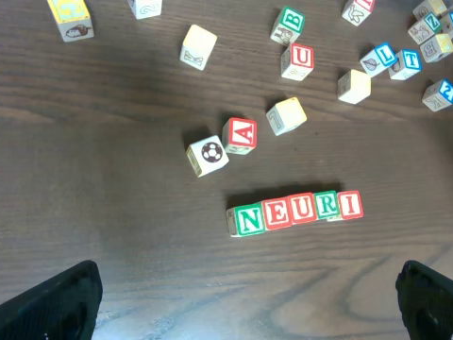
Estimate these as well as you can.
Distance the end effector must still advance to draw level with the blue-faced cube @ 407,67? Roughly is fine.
approx. 37 cm

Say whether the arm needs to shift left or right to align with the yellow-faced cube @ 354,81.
right

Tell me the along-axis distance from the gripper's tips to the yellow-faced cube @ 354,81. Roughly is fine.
approx. 32 cm

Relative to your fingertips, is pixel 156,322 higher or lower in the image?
lower

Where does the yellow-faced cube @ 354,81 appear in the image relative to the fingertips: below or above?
above

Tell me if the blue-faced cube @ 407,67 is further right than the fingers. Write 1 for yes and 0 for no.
1

